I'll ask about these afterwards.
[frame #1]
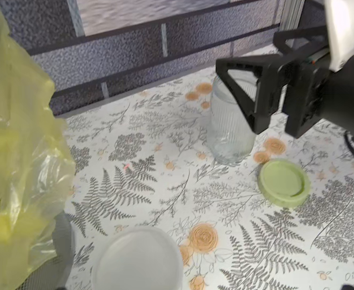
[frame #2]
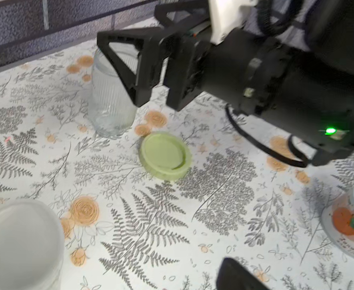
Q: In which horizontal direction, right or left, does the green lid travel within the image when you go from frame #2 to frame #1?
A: right
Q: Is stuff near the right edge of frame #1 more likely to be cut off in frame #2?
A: no
